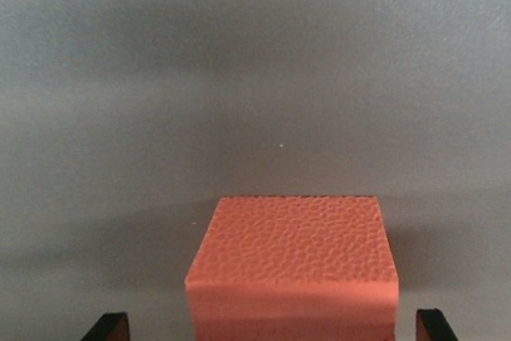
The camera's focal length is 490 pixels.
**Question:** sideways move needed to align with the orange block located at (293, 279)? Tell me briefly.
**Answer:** 0.007 m right, roughly.

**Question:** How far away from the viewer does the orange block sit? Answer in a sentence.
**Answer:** It's about 0.130 m away.

